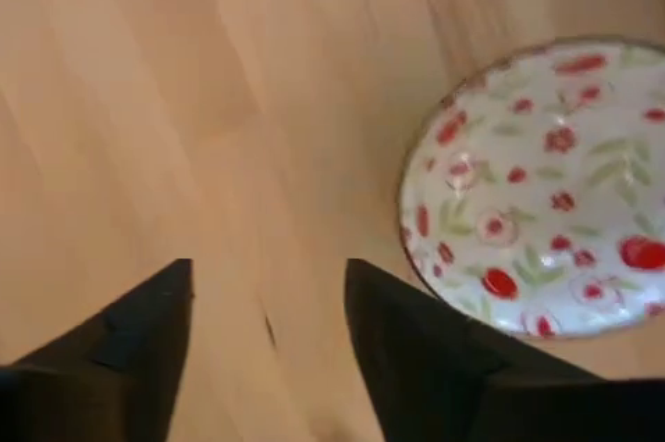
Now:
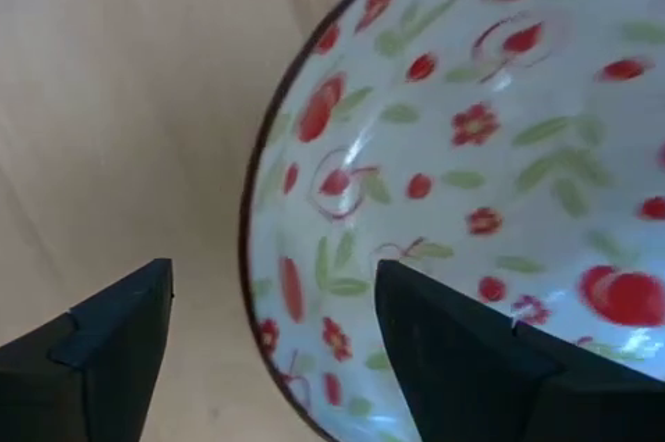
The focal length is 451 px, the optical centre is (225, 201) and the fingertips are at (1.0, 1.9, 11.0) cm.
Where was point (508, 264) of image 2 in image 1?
[575, 230]
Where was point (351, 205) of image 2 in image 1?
[469, 182]
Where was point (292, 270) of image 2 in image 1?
[425, 213]
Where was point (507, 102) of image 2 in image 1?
[583, 128]
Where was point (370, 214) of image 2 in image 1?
[481, 189]
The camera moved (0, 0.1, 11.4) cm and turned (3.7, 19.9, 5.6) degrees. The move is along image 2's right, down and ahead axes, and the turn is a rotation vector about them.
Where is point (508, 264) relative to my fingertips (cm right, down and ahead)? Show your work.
Match in image 1: (575, 230)
Lens distortion: small
Without the rotation = (575, 230) rotated by (-3.7, -19.9, -5.6) degrees = (374, 230)
Disparity in x = 374 - 508 = -134 px
Pixels from centre = 374 - 225 = 149 px
Depth = (focal length × move right - pixels from centre × move ahead) / disparity = (451 × 0 - 149 × 11.4) / (-134) = (0 - 1698.6) / (-134) = -1698.6 / (-134) = 12.7 cm
Right of the camera = (x - centre x) × depth / focal length = (508 - 225) × 12.7 / 451 = 8.0 cm
Down from the camera = (y - centre y) × depth / focal length = (264 - 201) × 12.7 / 451 = 1.8 cm
Offset = (right, down, depth) - fingertips = (8.0, 1.8, 12.7) - (1.0, 1.9, 11.0) = (7.0, -0.1, 1.7) cm
Between the fingers? no
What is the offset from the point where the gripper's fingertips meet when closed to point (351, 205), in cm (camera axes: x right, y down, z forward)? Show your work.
Match in image 1: (469, 182)
Lens distortion: too large to triangulate
Depth by eye ≈ 13.2 cm
Right of the camera = (x - centre x) × depth / focal length = (351 - 225) × 13.2 / 451 = 3.7 cm
Down from the camera = (y - centre y) × depth / focal length = (205 - 201) × 13.2 / 451 = 0.1 cm
Offset = (right, down, depth) - fingertips = (3.7, 0.1, 13.2) - (1.0, 1.9, 11.0) = (2.7, -1.8, 2.2) cm
Between the fingers? no
